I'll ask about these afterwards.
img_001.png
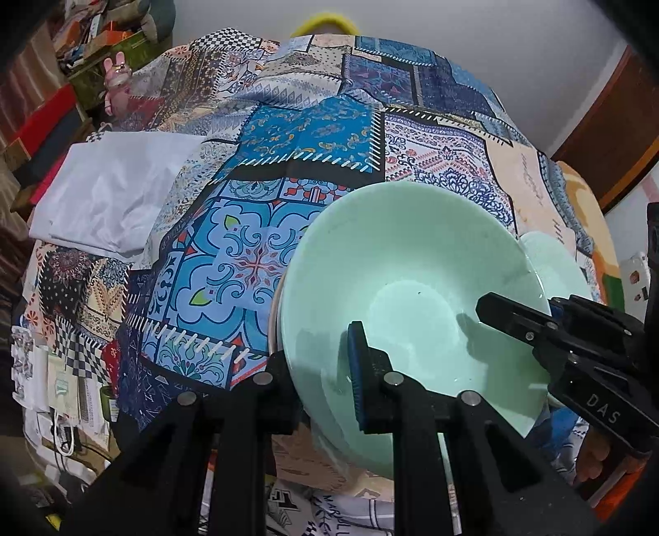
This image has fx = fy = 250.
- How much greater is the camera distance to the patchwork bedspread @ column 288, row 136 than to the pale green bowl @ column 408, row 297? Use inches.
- 5.1 inches
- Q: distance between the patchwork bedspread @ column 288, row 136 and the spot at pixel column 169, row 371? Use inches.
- 10.8 inches
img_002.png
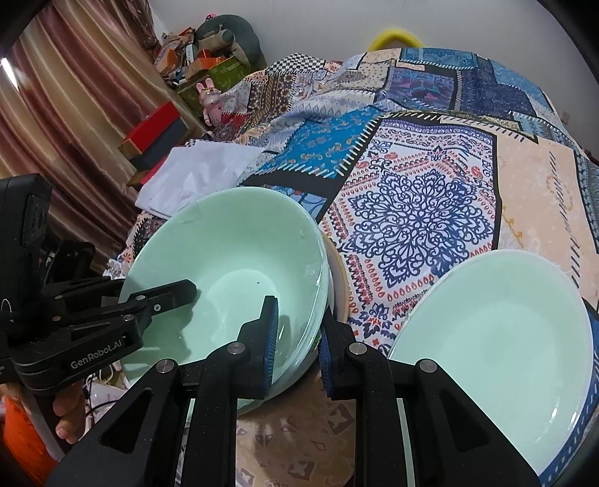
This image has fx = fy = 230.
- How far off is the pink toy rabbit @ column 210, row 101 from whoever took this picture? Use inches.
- 29.9 inches
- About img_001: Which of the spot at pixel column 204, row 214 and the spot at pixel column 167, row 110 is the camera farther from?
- the spot at pixel column 167, row 110
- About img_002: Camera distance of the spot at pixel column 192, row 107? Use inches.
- 51.1 inches
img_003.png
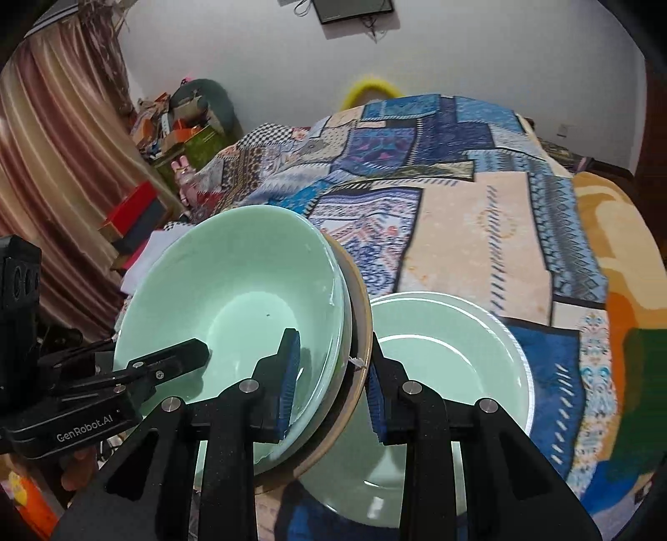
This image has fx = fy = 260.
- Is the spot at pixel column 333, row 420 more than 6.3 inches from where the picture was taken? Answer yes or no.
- no
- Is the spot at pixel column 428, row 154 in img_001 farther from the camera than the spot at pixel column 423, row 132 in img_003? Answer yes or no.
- no
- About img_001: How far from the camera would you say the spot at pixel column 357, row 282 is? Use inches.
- 5.2 inches
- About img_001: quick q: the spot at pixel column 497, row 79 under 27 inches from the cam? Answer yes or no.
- no
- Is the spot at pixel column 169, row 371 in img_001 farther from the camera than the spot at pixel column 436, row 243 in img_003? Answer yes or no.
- no
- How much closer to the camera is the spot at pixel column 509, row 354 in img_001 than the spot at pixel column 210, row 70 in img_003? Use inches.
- 41.5 inches
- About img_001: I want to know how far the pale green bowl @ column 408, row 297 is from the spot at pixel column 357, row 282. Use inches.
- 1.4 inches
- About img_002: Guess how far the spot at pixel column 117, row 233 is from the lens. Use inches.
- 50.5 inches
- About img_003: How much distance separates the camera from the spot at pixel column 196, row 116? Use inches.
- 50.4 inches
